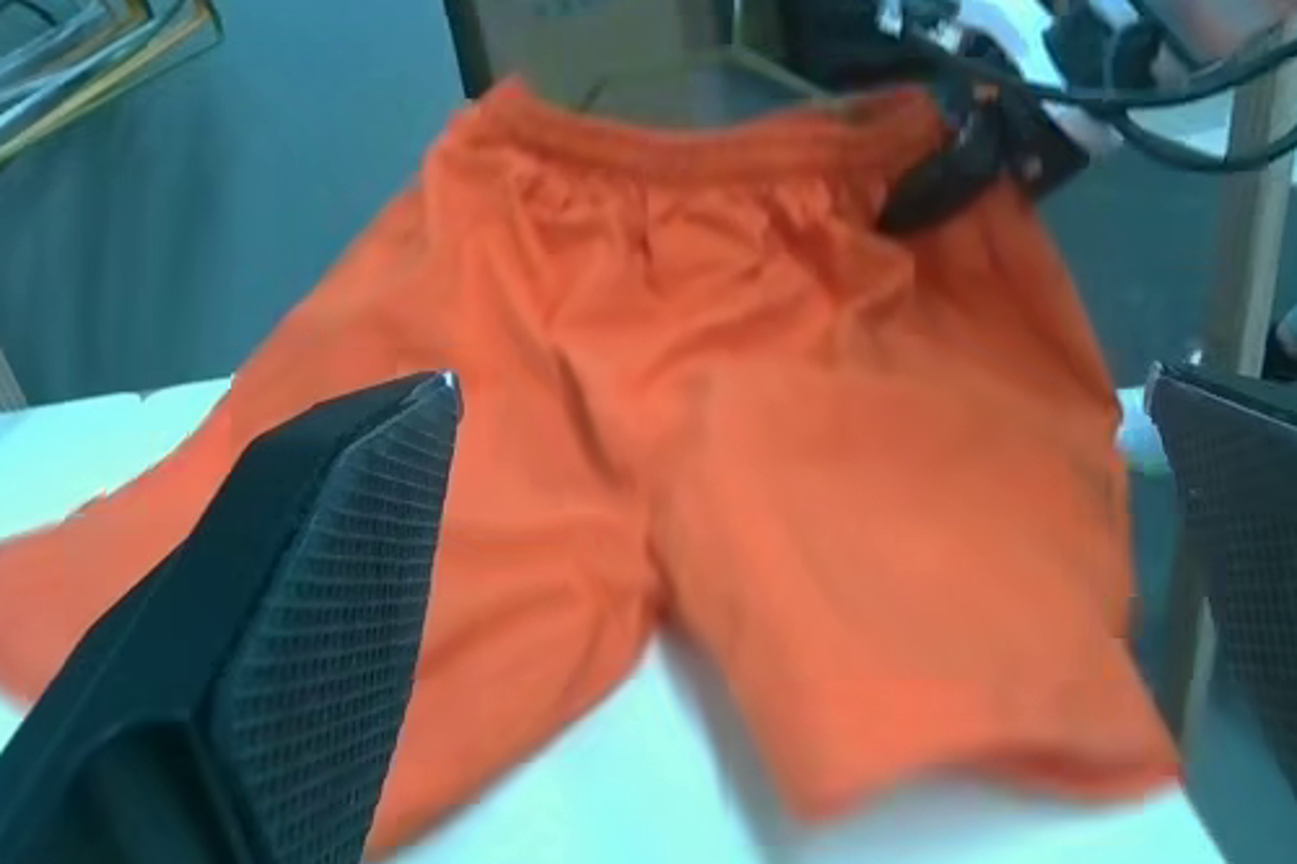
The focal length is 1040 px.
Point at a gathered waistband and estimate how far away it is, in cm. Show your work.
Location: (875, 136)
Opposite edges: (488, 127), (939, 138)
Size in the image = √((939 - 488)² + (138 - 127)²) = 451 px
Actual size ≈ 19.4 cm
Depth = focal length · actual size / size in the image = 1040 · 19.4 / 451 = 44.7 cm
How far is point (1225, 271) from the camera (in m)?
0.663
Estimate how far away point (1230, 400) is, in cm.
9.2
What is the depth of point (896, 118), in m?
0.442
